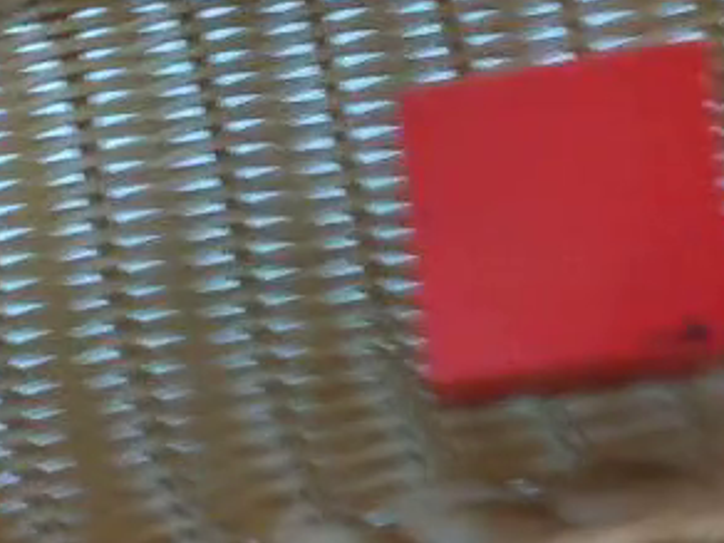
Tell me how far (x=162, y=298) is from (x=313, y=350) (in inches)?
1.76

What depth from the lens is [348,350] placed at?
0.403 metres

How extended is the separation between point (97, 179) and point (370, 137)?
7.8 cm

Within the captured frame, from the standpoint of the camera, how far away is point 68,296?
0.414m

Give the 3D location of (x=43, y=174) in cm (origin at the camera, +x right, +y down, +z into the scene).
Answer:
(-9.0, -2.8, 42.7)

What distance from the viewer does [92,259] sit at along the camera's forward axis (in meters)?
0.418

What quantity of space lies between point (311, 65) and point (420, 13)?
34mm

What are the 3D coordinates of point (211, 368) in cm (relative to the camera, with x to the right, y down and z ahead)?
(-4.0, 2.6, 40.4)

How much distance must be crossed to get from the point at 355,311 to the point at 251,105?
6.9 cm

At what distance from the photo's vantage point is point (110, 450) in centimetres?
39.7

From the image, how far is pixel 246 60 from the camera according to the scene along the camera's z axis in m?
0.433

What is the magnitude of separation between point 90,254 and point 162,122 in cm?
4.3

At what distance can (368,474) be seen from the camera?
390mm

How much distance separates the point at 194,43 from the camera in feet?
1.431

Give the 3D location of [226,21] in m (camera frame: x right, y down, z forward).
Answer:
(-0.039, -0.072, 0.437)

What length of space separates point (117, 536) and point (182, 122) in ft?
0.390

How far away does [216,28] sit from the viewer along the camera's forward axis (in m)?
0.437

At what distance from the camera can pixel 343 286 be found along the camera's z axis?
0.409 metres
